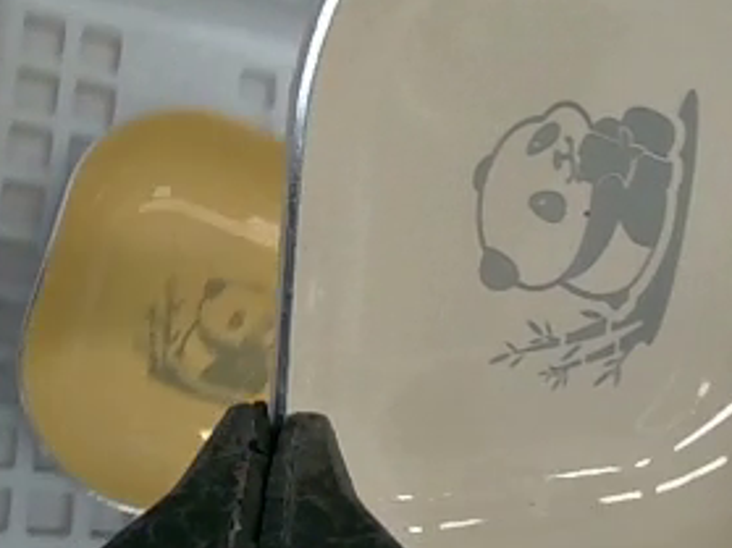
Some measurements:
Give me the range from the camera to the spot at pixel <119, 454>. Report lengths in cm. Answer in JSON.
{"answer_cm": 34.1}
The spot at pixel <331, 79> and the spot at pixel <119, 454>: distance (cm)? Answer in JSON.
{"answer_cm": 21.3}
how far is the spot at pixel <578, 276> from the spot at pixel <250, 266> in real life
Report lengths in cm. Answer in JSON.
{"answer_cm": 20.0}
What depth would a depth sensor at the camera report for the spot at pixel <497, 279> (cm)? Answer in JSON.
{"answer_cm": 19.1}
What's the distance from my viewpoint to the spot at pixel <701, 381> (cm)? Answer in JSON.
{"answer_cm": 21.5}
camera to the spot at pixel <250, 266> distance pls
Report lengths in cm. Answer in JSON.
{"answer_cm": 38.0}
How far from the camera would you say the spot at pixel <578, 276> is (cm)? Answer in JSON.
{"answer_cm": 19.8}
